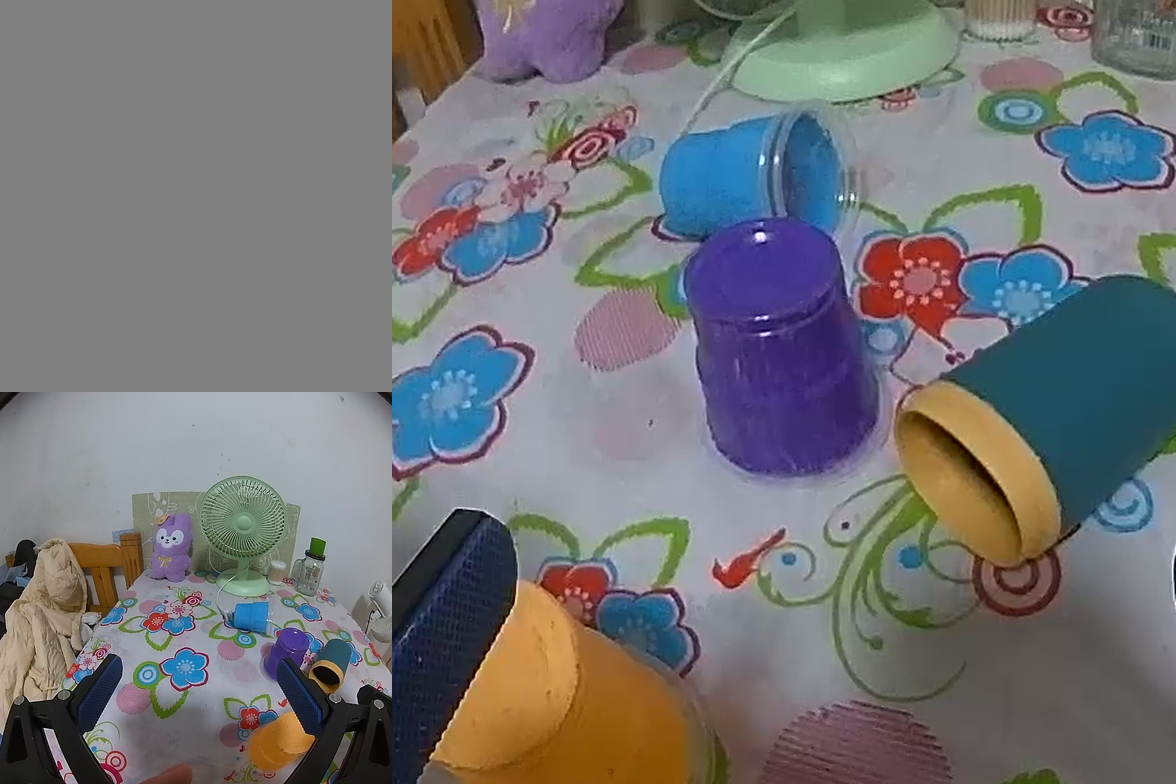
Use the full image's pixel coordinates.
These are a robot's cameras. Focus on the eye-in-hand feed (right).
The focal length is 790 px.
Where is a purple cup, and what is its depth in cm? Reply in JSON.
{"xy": [779, 349], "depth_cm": 25.2}
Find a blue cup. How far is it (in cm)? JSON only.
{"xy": [751, 175], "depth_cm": 34.9}
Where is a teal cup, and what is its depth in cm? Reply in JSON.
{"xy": [1065, 429], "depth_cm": 23.0}
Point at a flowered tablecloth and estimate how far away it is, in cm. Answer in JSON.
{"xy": [1109, 699], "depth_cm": 21.0}
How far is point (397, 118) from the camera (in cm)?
75.7
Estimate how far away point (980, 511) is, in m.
0.267
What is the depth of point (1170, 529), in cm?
25.2
